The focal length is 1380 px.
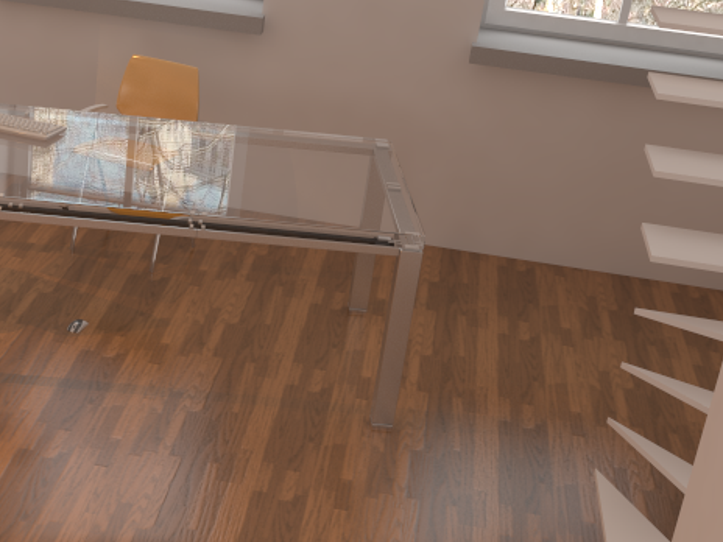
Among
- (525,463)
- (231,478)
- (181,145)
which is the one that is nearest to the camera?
(231,478)

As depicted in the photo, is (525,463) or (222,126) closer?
(525,463)

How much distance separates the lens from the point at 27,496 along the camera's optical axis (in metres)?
4.25

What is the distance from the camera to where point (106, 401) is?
489 centimetres

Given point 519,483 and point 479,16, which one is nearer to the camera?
point 519,483

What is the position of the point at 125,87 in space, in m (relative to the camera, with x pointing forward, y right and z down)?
(6.19, -1.06, -0.83)

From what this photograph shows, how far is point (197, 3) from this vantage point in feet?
21.4

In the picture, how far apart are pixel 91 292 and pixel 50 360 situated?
2.23ft

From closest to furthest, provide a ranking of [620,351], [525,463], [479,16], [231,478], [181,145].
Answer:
[231,478] < [525,463] < [181,145] < [620,351] < [479,16]

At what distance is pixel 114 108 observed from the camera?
6.69 m

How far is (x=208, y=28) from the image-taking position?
21.4ft

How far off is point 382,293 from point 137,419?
66.2 inches

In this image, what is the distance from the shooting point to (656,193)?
6635mm

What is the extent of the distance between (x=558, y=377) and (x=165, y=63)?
2190mm

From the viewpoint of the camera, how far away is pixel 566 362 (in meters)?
5.77

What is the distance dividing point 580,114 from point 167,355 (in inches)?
93.2

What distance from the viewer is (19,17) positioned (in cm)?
656

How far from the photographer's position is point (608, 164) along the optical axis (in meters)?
6.60

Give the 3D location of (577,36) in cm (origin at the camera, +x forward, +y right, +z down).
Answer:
(675, 100, -110)

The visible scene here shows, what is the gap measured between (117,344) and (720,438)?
111 inches

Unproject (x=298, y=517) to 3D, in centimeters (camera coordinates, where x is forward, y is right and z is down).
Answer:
(437, -20, 78)

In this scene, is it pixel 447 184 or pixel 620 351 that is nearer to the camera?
pixel 620 351

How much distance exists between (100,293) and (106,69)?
54.5 inches
